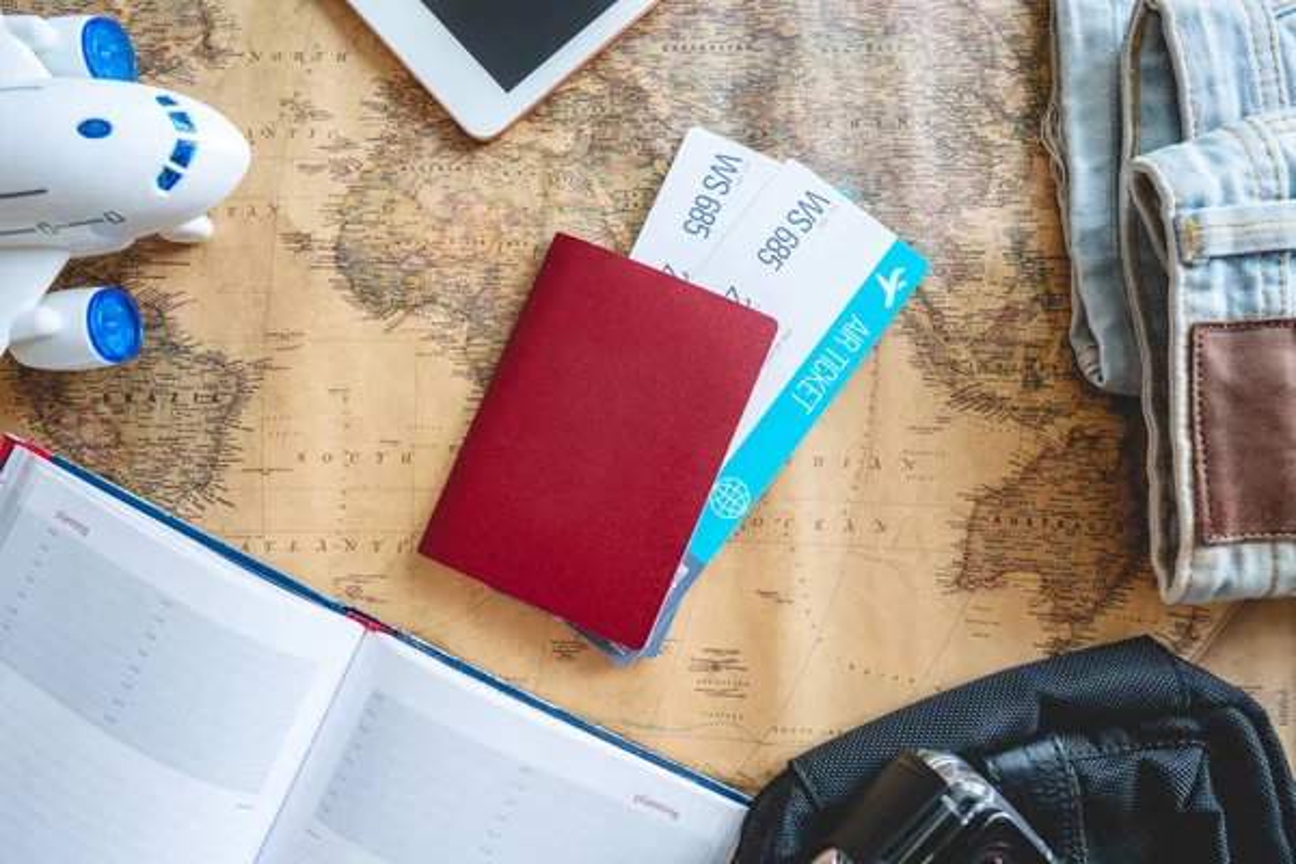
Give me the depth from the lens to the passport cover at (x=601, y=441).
around 0.514 m
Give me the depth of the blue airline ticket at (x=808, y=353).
around 0.523 m
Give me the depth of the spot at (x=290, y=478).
around 0.527 m
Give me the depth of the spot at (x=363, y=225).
around 0.534 m
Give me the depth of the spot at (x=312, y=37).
around 0.541 m
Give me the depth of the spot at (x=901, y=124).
around 0.534 m
